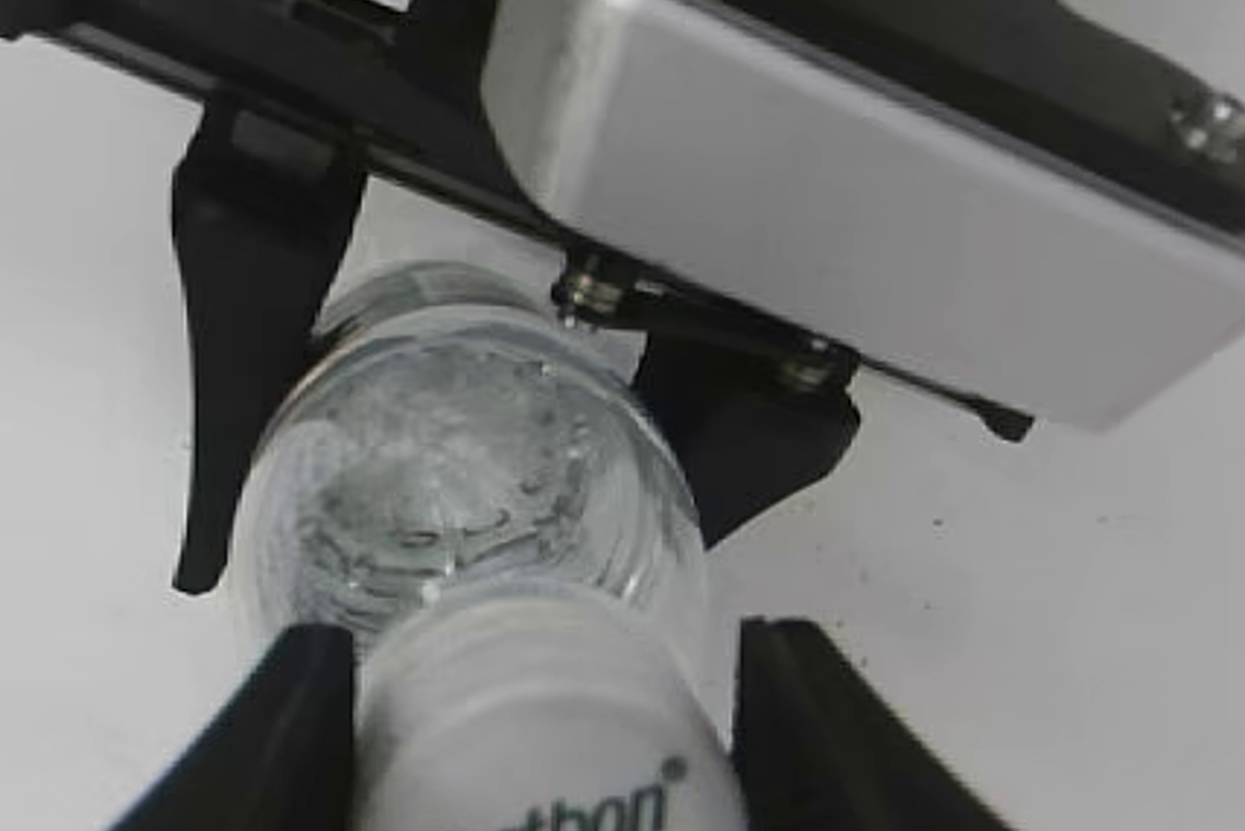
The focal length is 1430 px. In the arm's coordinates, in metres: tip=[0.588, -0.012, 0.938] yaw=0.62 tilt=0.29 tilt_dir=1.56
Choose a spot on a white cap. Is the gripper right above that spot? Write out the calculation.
White cap: pixel (549, 826)
Where the gripper would land: (553, 738)
Error right in the image ~ -0.002 m
Error up in the image ~ -0.004 m
Image right, in the arm's axes = (cos(yaw), sin(yaw)) = (cos(0.62), sin(0.62)) = (0.814, 0.581)
Image up, in the arm's axes = (-sin(yaw), cos(yaw)) = (-0.581, 0.814)
Move = error right * image right + error up * image up = -0.002 * (0.814, 0.581) + (-0.004) * (-0.581, 0.814) = (0.001, -0.004) m
New position = tip + move = (0.588, -0.012) + (0.001, -0.004) = (0.589, -0.016) m
Length of the move = sqrt(0.001**2 + (-0.004)**2) = 0.004 m
Lined up (within 0.02 m)? 0.004 < 0.02, so yes
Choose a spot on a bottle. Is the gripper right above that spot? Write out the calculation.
Bottle: pixel (465, 494)
Where the gripper would land: (553, 738)
Error right in the image ~ 0.000 m
Error up in the image ~ 0.009 m
Image right, in the arm's axes = (cos(yaw), sin(yaw)) = (cos(0.62), sin(0.62)) = (0.814, 0.581)
Image up, in the arm's axes = (-sin(yaw), cos(yaw)) = (-0.581, 0.814)
Move = error right * image right + error up * image up = 0.000 * (0.814, 0.581) + 0.009 * (-0.581, 0.814) = (-0.005, 0.007) m
New position = tip + move = (0.588, -0.012) + (-0.005, 0.007) = (0.583, -0.005) m
Length of the move = sqrt((-0.005)**2 + 0.007**2) = 0.009 m
Lined up (within 0.02 m)? 0.009 < 0.02, so yes
